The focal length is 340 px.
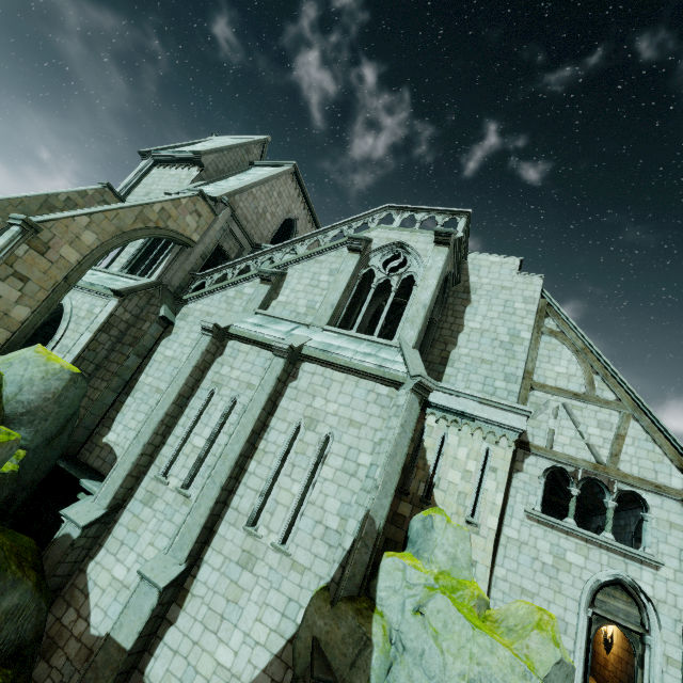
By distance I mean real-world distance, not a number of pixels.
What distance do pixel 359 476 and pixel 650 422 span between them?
1011 centimetres

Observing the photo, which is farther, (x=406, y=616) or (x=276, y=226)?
(x=276, y=226)

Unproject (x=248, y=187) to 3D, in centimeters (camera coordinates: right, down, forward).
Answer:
(-500, -826, 1830)

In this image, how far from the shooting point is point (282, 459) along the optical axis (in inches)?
379

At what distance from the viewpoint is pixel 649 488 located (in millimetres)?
10445

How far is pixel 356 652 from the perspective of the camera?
22.1ft

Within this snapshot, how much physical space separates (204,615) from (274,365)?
20.7ft

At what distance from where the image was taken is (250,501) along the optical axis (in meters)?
9.20

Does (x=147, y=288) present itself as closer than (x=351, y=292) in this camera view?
No

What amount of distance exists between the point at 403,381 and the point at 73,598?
10327mm

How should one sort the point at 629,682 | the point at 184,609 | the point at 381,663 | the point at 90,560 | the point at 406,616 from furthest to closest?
the point at 629,682 → the point at 90,560 → the point at 184,609 → the point at 406,616 → the point at 381,663

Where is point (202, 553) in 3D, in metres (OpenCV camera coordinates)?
(-3.60, 5.48, 8.83)

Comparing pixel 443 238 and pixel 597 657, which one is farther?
pixel 597 657

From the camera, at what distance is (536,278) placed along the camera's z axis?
1438cm

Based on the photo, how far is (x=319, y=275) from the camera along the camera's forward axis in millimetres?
14047

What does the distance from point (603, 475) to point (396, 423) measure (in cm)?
755

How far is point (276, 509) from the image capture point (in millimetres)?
8906

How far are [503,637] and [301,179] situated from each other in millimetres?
23141

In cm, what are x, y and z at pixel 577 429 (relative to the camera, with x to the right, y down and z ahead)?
(814, 303, 1177)

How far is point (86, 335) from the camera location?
13.3 meters

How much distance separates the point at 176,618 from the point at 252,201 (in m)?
18.2

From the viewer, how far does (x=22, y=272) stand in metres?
10.7

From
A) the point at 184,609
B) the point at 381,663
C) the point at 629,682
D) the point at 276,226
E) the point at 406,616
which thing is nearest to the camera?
the point at 381,663
